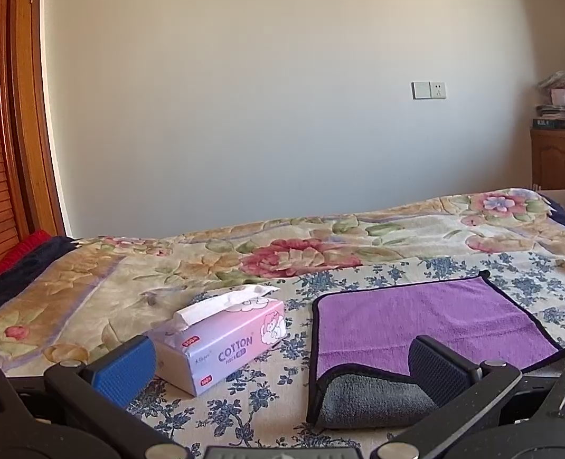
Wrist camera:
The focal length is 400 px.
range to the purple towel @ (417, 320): 18.5 inches.
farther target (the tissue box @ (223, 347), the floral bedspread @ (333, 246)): The floral bedspread.
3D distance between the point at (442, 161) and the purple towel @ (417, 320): 58.4 inches.
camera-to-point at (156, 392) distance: 15.1 inches.
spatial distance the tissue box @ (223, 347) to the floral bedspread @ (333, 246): 21.7 inches.
